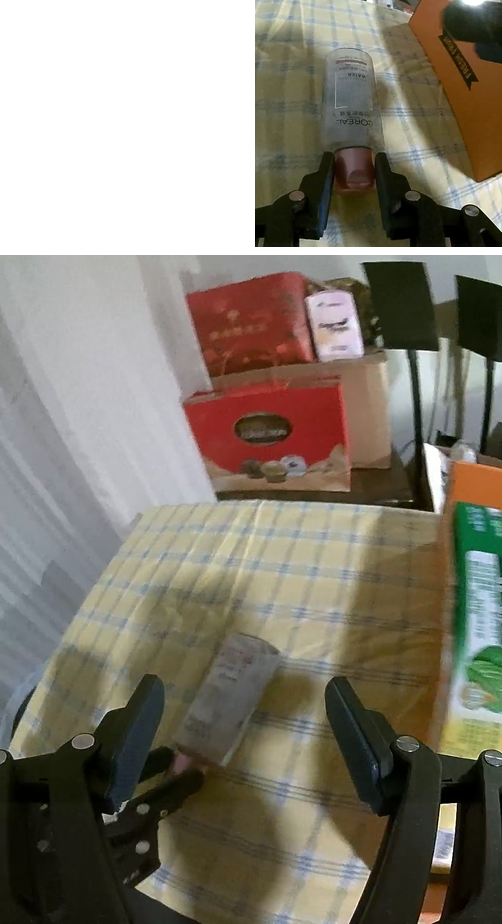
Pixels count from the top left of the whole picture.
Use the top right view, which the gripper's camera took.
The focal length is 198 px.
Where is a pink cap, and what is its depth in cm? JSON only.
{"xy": [354, 170], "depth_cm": 11.6}
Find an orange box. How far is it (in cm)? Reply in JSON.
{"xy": [477, 92], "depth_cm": 18.3}
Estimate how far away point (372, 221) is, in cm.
12.5
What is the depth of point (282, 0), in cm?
24.9
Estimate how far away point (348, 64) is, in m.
0.164
